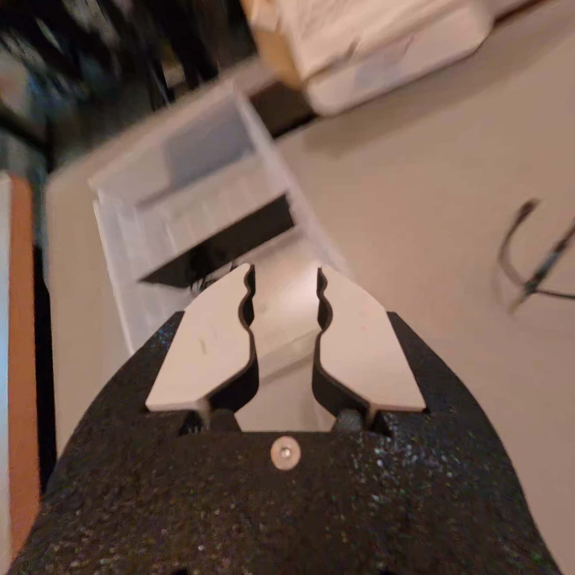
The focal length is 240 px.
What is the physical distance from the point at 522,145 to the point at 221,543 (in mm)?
406

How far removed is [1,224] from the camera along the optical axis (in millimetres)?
419

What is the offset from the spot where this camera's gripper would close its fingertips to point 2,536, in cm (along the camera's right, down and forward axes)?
(-34.8, 31.5, 15.2)

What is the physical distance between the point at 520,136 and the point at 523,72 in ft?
0.285

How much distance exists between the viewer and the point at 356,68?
34.3cm

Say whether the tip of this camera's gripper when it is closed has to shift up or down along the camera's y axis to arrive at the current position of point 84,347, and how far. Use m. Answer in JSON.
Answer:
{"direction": "down", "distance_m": 0.104}

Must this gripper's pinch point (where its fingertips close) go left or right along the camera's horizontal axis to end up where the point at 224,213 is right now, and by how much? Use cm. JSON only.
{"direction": "left", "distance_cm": 9.3}

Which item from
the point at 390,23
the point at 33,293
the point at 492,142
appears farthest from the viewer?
the point at 33,293

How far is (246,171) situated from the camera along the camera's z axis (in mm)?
362

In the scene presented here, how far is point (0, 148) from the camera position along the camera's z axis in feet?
6.302

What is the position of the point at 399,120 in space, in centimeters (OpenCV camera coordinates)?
(14.6, -21.8, 31.4)

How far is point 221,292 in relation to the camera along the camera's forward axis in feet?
0.334

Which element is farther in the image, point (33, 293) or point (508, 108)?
point (33, 293)

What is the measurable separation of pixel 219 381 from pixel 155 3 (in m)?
0.716

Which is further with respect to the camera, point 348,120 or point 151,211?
point 151,211

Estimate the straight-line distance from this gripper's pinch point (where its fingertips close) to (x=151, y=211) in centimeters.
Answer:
32.6

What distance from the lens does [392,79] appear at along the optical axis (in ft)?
1.064

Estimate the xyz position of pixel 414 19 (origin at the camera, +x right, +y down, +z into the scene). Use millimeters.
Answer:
(115, -242, 218)

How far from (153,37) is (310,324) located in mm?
2247

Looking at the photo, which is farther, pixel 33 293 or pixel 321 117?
pixel 33 293

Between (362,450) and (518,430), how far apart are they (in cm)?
27.8

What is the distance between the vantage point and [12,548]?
29.1 cm

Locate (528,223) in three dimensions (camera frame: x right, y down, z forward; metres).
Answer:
(0.251, -0.067, 0.251)

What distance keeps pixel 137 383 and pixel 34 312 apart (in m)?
0.556

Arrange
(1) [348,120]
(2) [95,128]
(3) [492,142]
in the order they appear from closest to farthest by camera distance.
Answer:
(3) [492,142] → (1) [348,120] → (2) [95,128]

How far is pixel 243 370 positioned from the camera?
0.070 metres

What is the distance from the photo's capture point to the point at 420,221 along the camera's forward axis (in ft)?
0.921
